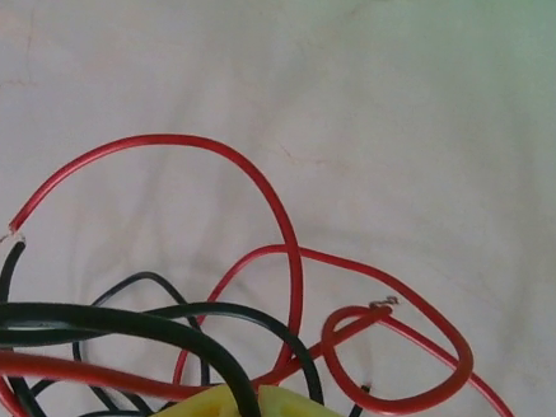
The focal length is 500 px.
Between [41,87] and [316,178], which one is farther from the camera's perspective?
[41,87]

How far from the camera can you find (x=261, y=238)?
0.674ft

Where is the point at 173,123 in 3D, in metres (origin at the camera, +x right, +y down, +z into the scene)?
(-0.049, -0.040, 0.235)

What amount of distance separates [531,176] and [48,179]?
0.712 ft

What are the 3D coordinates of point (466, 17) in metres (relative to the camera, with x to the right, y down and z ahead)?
(0.070, -0.072, 0.195)

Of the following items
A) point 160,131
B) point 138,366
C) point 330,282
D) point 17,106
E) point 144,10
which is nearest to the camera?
point 330,282

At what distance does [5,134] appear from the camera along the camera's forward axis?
27.8cm

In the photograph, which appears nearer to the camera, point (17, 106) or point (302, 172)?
point (302, 172)

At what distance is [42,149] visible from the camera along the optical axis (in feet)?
0.865

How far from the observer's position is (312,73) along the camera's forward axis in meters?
0.214

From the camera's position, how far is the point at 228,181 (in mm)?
217

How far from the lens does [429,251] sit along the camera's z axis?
181 mm

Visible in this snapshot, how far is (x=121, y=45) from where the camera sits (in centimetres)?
25.8

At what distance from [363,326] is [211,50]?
143 mm

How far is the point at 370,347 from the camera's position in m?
0.180

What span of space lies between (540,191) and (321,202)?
0.076 meters

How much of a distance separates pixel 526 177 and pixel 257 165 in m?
0.101
